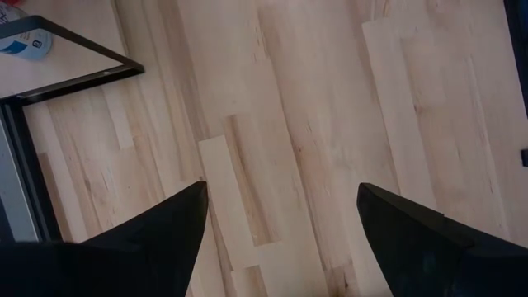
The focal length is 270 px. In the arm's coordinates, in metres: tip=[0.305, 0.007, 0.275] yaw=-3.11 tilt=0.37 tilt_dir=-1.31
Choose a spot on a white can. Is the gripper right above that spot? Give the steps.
White can: at (28, 45)
Going straight down, the gripper lands at: (290, 165)
Error right in the picture ≈ -0.317 m
Error up in the picture ≈ 0.150 m
Picture right, in the arm's axes = (cos(yaw), sin(yaw)) = (cos(-3.11), sin(-3.11)) = (-1.000, -0.032)
Picture up, in the arm's axes = (-sin(yaw), cos(yaw)) = (0.032, -1.000)
Move = error right * picture right + error up * picture up = -0.317 * (-1.000, -0.032) + 0.150 * (0.032, -1.000) = (0.322, -0.140) m
Target = tip + move = (0.305, 0.007) + (0.322, -0.140) = (0.627, -0.133) m
Distance to move = sqrt(0.322^2 + (-0.140)^2) = 0.351 m
Lined up (within 0.02 m)? 0.351 >= 0.02, so no
